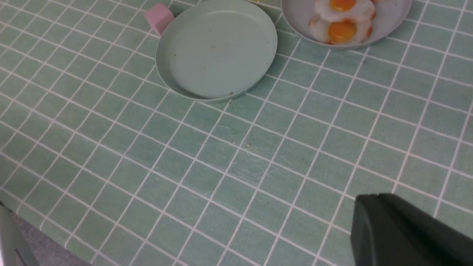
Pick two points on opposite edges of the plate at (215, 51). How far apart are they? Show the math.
Physical size: about 18.3 cm
Opposite edges: (156, 50), (275, 50)
Apparent size = 275 - 156 = 119 px
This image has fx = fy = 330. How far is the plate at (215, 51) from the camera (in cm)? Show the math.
Depth = focal length * physical size / apparent size = 330 * 18.3 / 119 = 50.7 cm
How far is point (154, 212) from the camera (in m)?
0.43
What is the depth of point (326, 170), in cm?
41.6
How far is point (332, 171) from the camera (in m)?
0.41
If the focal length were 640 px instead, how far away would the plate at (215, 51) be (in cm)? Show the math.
Depth = focal length * physical size / apparent size = 640 * 18.3 / 119 = 98.4 cm
